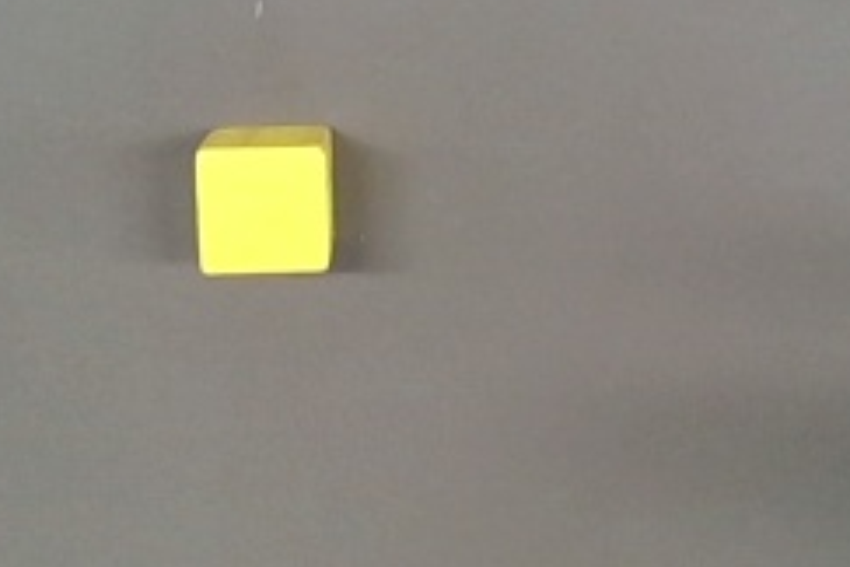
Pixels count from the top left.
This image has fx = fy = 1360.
Operator: In the real world, how wide is the yellow block at <264, 180>?
1) 1.3 inches 2) 2.0 inches
Robot: 2)
